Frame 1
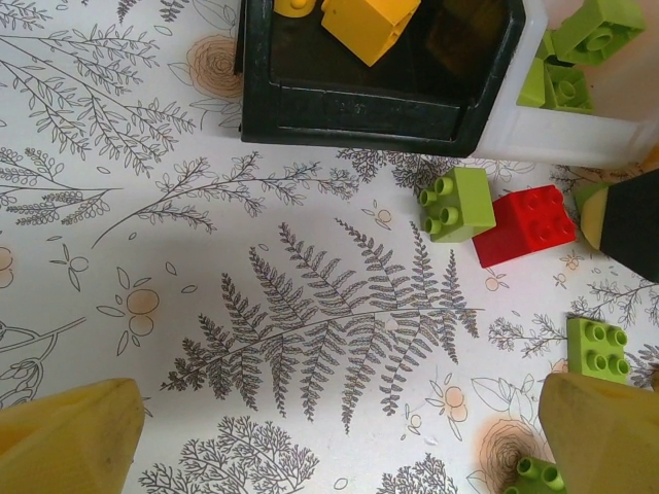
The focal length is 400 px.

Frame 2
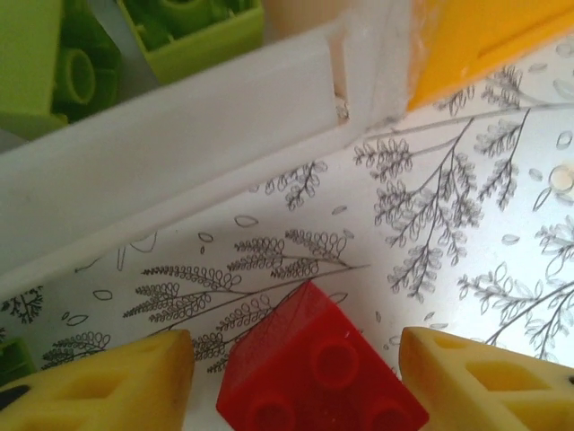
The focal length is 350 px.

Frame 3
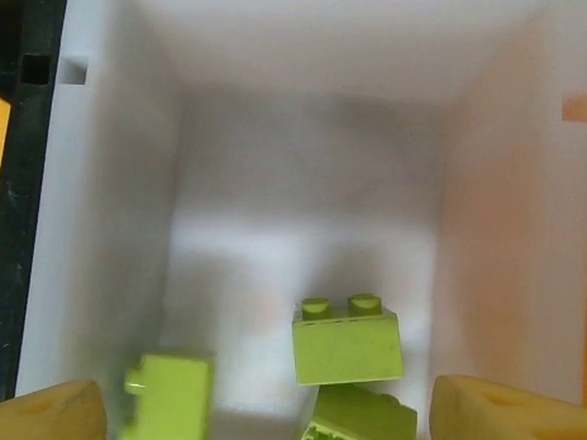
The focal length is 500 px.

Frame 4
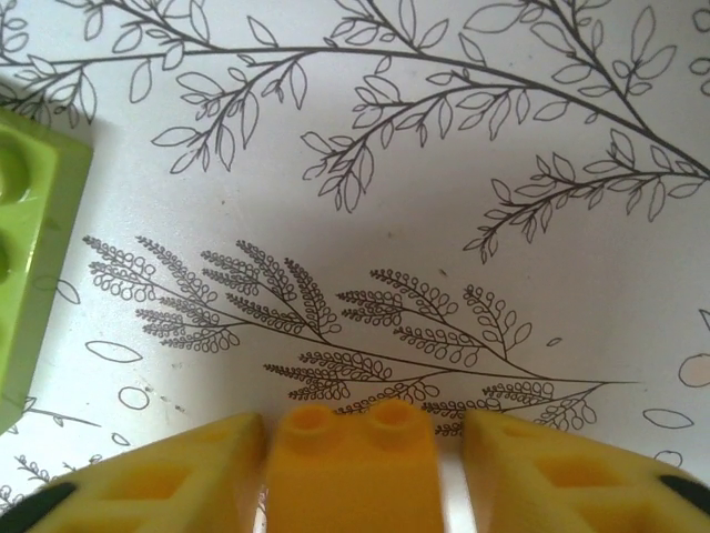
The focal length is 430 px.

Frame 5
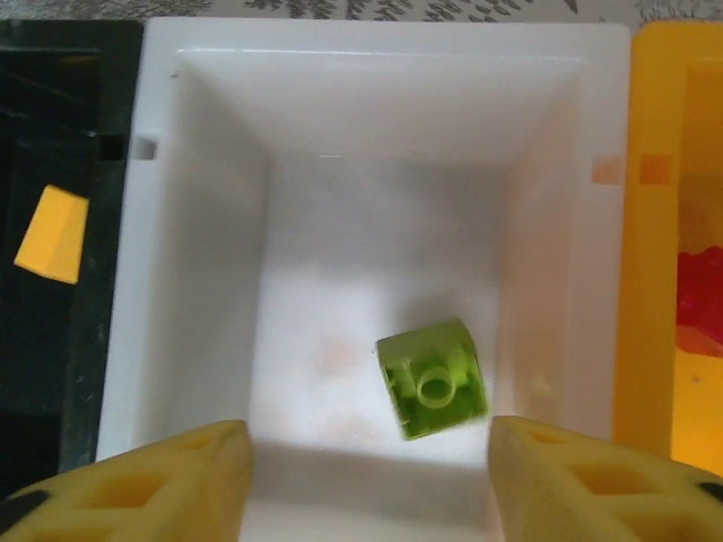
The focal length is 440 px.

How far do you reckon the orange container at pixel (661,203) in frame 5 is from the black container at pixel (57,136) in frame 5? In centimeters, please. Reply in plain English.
Close to 22.3cm.
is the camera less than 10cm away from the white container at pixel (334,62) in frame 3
no
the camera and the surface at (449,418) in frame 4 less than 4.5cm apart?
no
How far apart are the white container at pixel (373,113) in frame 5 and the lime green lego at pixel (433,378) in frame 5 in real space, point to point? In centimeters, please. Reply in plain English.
They're about 8.9cm apart.
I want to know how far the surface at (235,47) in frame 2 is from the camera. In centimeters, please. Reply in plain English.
Somewhere near 9.4cm.
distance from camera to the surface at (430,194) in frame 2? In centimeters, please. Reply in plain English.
About 11.3cm.
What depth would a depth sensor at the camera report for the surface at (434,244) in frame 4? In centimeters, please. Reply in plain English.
8.0cm.
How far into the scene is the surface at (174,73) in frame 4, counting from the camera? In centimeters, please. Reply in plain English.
Close to 7.2cm.
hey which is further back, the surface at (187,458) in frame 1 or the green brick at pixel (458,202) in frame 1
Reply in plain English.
The green brick at pixel (458,202) in frame 1 lies farther out.
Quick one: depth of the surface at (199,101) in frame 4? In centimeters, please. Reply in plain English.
About 7.3cm.
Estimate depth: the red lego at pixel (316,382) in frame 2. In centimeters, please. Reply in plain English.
Maybe 6.8cm.
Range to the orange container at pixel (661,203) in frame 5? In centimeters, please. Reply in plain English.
Around 9.6cm.
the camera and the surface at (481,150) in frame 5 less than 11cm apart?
no
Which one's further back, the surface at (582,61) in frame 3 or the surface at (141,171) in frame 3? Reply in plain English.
Farther: the surface at (141,171) in frame 3
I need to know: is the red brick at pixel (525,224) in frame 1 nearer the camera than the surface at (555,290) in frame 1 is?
yes
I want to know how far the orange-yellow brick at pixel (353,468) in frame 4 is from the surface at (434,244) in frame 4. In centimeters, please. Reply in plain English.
The distance is about 4.2cm.
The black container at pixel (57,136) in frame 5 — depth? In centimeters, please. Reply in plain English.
Roughly 18.8cm from the viewpoint.
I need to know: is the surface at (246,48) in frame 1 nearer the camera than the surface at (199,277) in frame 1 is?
yes
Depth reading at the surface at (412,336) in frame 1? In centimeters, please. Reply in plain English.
20.5cm or so.
